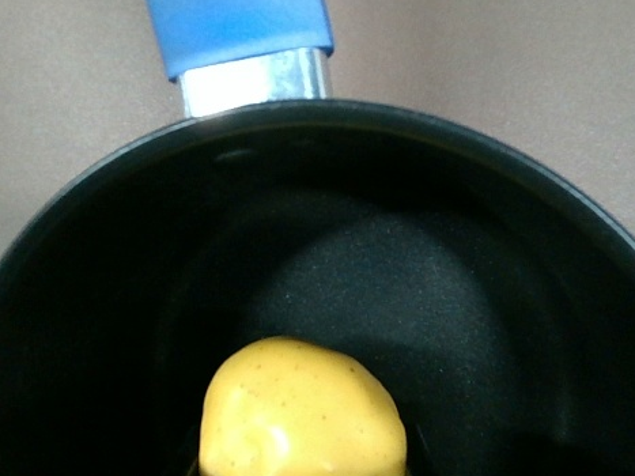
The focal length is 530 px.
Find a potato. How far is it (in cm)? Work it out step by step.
Position in the image: (302, 467)
Opposite edges: (199, 459), (405, 459)
Apparent span = 405 - 199 = 206 px
Real span ≈ 5.1 cm
Depth = focal length · real span / apparent span = 530 · 5.1 / 206 = 13.1 cm
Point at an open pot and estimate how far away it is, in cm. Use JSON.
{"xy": [555, 337], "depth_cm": 16.8}
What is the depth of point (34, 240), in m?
0.108
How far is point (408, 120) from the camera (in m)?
0.093
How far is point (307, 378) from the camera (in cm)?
13.1
